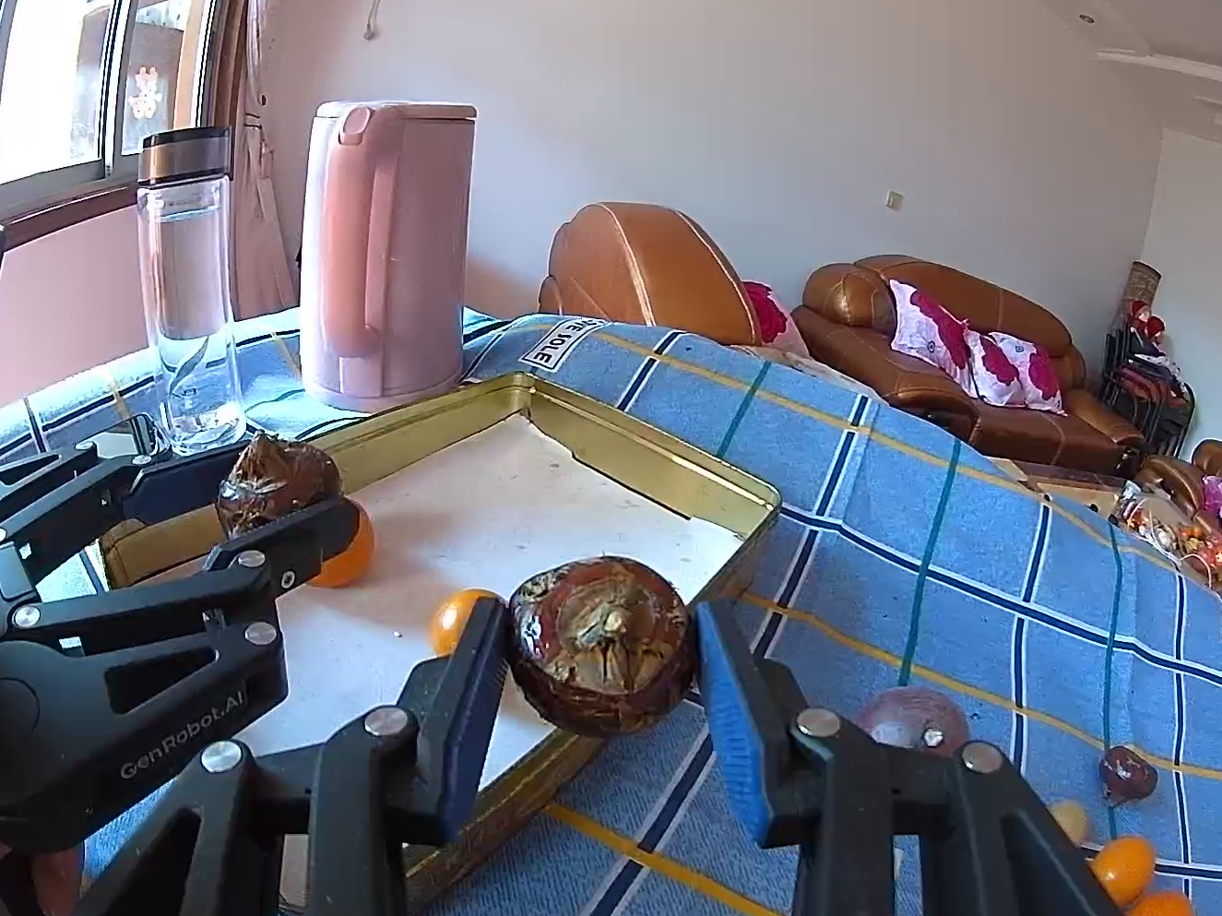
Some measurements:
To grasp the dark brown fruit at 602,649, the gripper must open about 36 mm.
